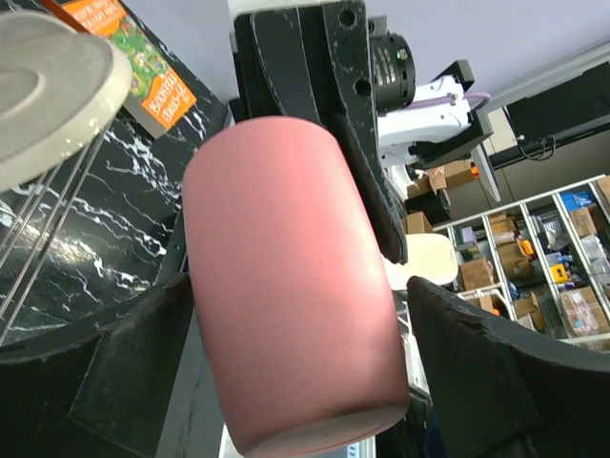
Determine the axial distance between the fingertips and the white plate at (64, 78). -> About 7.8 in
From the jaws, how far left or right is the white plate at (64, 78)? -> 7.5 in to the left
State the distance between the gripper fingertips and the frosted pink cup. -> About 1.8 in
